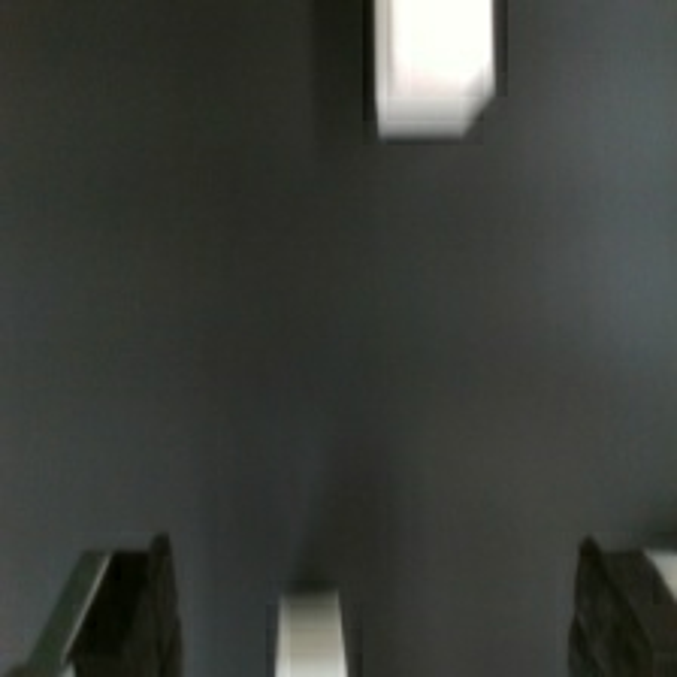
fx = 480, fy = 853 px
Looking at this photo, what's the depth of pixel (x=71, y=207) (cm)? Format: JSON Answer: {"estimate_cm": 16.4}
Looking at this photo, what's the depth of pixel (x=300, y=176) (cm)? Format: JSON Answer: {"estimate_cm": 17.0}
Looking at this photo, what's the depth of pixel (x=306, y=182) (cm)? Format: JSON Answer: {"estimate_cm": 17.0}
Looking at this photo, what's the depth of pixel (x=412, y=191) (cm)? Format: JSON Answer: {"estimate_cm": 17.3}
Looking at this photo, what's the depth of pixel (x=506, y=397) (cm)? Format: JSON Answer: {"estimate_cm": 17.9}
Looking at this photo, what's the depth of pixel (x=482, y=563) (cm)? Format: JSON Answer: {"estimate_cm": 18.1}
